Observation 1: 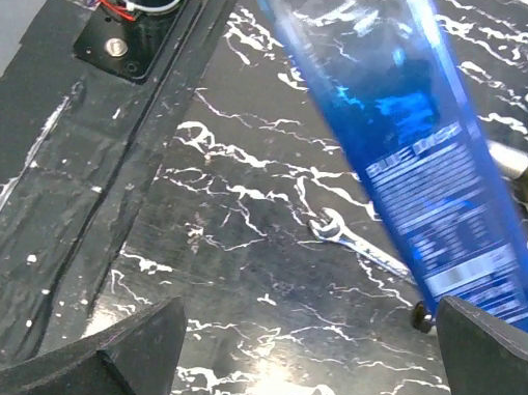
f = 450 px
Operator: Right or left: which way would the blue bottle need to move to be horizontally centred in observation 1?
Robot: left
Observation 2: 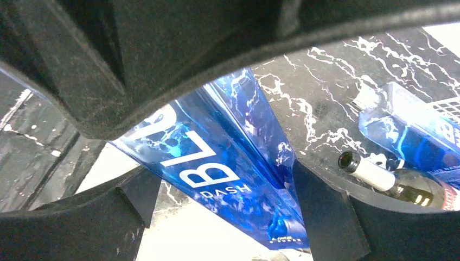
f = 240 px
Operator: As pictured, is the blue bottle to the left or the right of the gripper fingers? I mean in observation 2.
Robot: right
